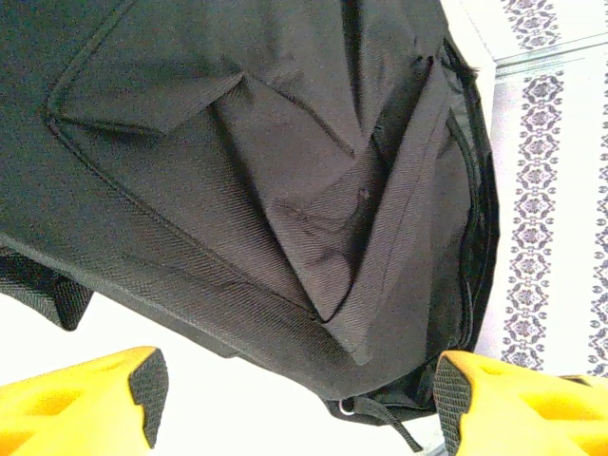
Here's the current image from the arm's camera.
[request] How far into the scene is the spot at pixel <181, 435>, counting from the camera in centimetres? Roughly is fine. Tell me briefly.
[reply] Somewhere near 25 cm.
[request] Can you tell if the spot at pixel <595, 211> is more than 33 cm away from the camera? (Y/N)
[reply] Y
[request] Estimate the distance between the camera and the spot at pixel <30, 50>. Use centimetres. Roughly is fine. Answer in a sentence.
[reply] Its depth is about 10 cm.
